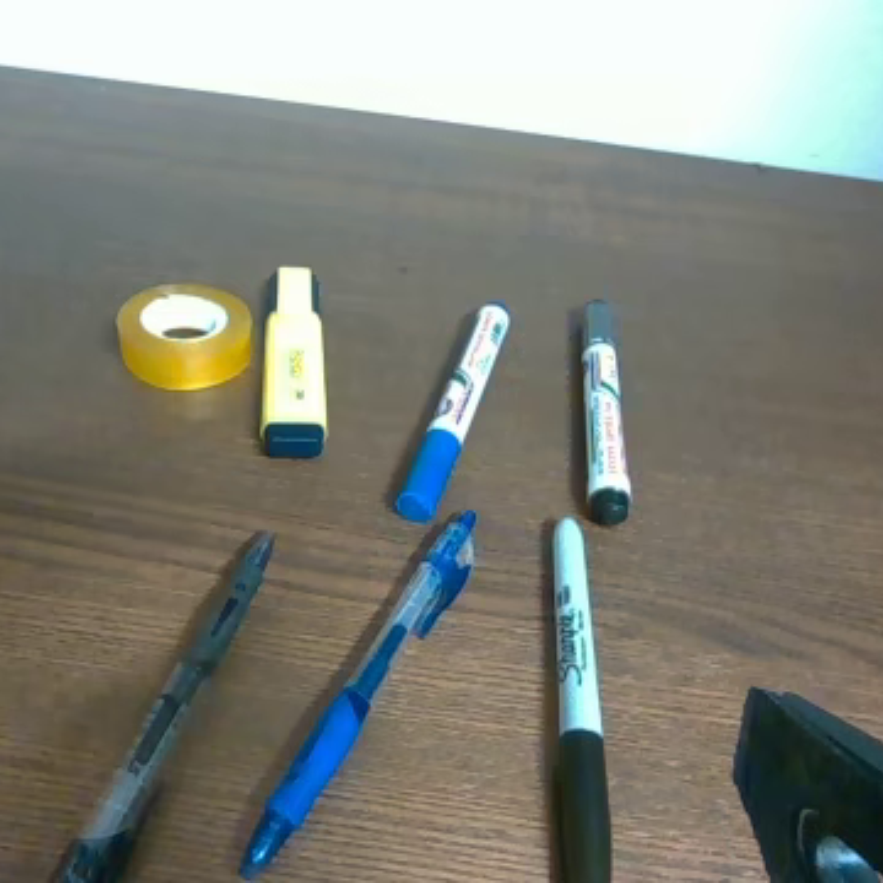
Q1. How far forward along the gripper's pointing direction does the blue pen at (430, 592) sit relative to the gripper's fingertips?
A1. approx. 151 mm

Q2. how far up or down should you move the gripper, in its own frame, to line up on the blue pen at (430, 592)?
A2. 87 mm down

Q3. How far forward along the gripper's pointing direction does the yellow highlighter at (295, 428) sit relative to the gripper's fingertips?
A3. approx. 211 mm

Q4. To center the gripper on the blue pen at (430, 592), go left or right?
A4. right

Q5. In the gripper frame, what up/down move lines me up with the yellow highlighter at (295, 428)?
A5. 54 mm down

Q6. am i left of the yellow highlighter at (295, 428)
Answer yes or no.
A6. no

